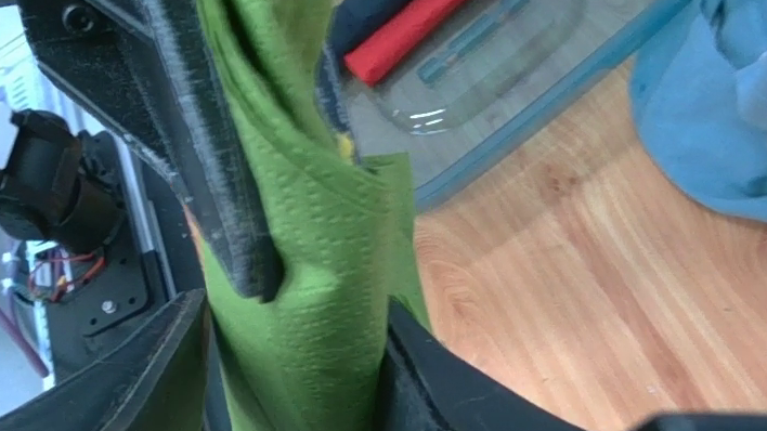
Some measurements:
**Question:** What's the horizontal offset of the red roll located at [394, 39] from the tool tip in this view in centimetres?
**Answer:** I'd say 8.9 cm to the right.

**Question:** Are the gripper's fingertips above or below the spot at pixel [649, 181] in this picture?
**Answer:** In the picture, the gripper's fingertips are below the spot at pixel [649, 181].

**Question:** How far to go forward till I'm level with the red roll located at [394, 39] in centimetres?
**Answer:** Still 38.6 cm.

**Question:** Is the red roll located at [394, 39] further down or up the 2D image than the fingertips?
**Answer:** The red roll located at [394, 39] is further up in the 2D image.

